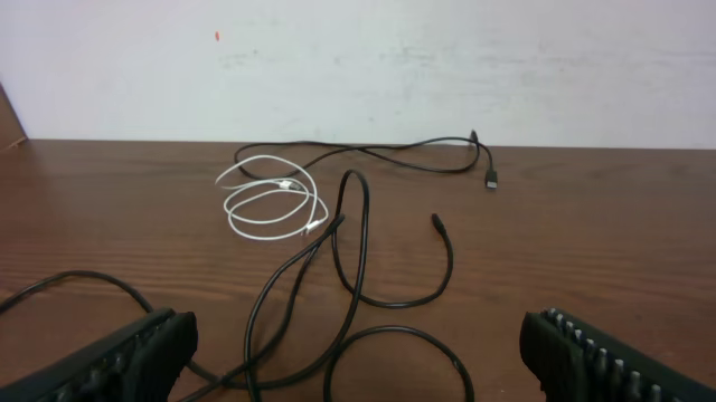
Check whether the distance from the camera to pixel (320, 209) exceeds 80cm. True or false? False
closer to camera: pixel (46, 140) or pixel (71, 195)? Pixel (71, 195)
Is the white coil located at (272, 202) in excess of 70cm from the lens? True or false? False
i need the depth for pixel (57, 137) 61.5cm
How far does the camera sit from pixel (261, 198)? 46.3cm
I'd like to know which is nearer the camera: pixel (58, 24) or pixel (215, 222). Pixel (215, 222)
